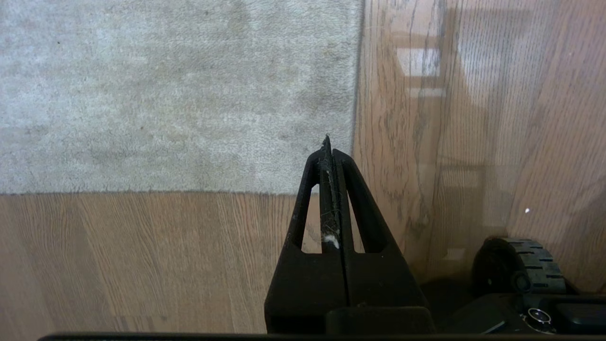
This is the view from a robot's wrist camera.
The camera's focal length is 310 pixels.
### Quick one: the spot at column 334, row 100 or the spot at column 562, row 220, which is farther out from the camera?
The spot at column 562, row 220

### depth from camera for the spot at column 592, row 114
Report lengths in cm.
About 47.0 centimeters

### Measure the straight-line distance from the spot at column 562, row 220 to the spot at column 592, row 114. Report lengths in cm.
About 18.6 centimeters

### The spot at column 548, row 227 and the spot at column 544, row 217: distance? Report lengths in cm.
About 2.2 centimeters

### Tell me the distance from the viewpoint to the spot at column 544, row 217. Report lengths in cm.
About 53.1 centimeters

